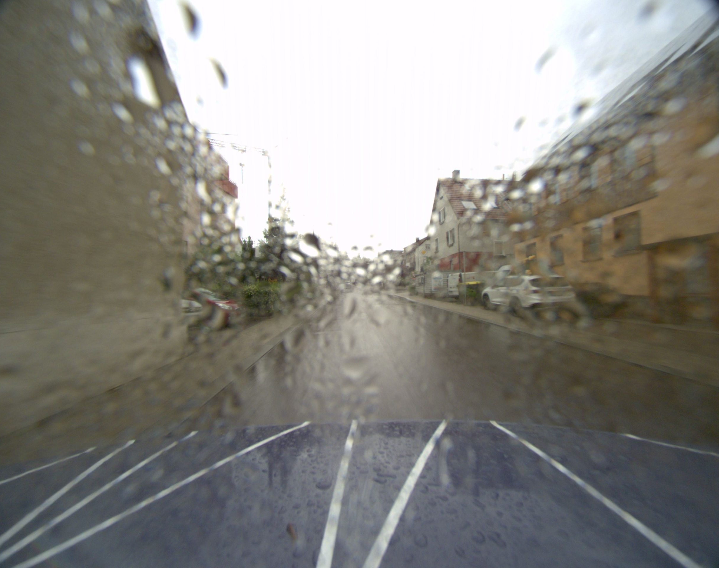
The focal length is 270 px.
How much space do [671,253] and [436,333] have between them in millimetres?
7006

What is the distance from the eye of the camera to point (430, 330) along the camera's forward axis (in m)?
9.11

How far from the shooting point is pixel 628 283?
9182 mm

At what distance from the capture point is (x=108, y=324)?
12.8ft

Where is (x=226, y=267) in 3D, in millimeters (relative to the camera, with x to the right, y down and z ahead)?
(-7596, -939, 15118)

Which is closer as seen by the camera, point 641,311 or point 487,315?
point 641,311

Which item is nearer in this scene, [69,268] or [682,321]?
[69,268]

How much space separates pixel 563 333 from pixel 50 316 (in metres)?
11.1

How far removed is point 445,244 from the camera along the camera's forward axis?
2782cm

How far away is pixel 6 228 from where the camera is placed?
2764 millimetres

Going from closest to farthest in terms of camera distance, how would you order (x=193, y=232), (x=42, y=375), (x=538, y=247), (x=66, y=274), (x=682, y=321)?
(x=42, y=375)
(x=66, y=274)
(x=682, y=321)
(x=538, y=247)
(x=193, y=232)

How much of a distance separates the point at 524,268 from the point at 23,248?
15.9 metres

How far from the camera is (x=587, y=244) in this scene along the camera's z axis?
11049 millimetres

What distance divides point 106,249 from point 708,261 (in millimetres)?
12775

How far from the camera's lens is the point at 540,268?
13493mm

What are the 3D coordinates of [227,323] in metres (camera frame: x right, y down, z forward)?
(-4.69, 1.40, 9.44)

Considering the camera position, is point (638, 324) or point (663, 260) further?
point (638, 324)

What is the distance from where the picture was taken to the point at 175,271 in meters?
5.38

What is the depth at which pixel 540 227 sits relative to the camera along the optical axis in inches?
544

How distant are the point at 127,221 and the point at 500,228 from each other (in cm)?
2670

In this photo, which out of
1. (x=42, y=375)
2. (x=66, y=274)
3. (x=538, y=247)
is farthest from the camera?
(x=538, y=247)

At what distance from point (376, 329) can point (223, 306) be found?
221 inches

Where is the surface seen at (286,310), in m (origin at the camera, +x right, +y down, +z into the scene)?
(-4.11, 1.48, 14.98)
